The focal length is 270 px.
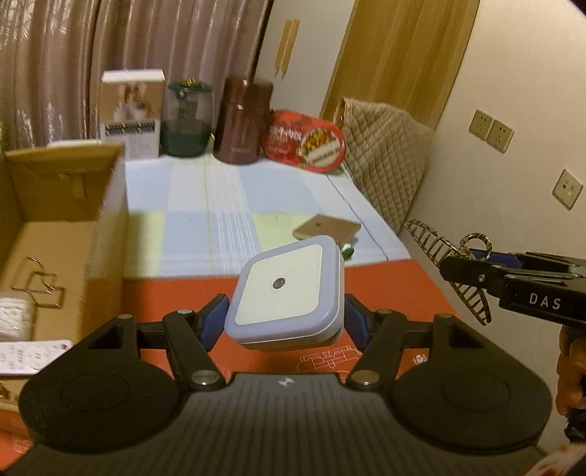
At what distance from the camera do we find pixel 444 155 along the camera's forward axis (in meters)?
0.876

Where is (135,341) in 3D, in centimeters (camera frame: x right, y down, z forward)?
(-4.8, 3.5, 7.3)

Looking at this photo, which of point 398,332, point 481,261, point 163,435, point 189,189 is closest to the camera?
point 163,435

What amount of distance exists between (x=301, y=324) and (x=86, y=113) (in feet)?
5.137

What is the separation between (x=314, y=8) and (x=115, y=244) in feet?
3.077

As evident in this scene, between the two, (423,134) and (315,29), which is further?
(423,134)

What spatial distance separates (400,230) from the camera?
1097mm

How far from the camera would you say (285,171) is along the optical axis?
0.632 metres

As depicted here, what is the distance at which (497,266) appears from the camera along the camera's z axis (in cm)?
13.9

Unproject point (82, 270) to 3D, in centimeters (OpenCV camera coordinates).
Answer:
(-26.4, 5.0, 28.1)

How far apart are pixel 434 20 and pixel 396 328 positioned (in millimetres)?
971

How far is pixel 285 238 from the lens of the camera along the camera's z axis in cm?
44.2

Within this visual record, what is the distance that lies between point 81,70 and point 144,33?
1.243 feet

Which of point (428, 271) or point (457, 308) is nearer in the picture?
point (457, 308)

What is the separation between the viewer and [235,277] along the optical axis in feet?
1.167

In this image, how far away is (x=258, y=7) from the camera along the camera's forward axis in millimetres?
1046

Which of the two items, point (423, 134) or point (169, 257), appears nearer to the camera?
point (169, 257)

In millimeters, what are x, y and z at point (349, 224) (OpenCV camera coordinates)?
(110, -12, 467)

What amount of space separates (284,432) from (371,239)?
48.6cm

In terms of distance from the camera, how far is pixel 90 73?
3.084 feet

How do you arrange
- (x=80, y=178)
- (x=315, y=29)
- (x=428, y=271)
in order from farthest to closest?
1. (x=428, y=271)
2. (x=315, y=29)
3. (x=80, y=178)

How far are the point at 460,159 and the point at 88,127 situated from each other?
5.697 feet

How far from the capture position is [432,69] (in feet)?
2.327
